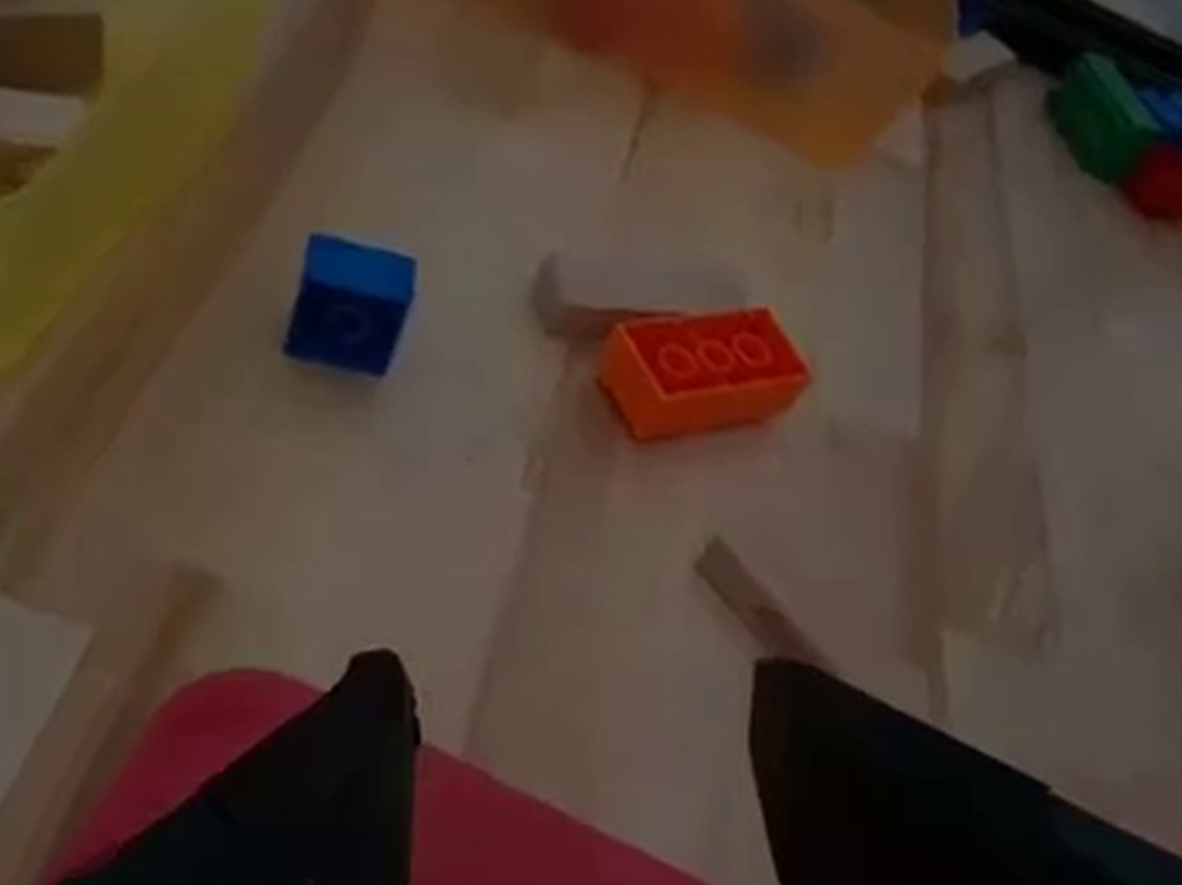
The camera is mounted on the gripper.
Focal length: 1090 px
Prompt: To swap the small blue brick near (352, 288) and the tan wooden block near (599, 288), which way should someone at the camera slide the tan wooden block near (599, 288), right or left?
Response: Left.

Prompt: If a laser pointer's dot moved from the small blue brick near (352, 288) to the orange brick near (702, 372) on a screen displaying this picture, would it travel right or left?
Response: Right.

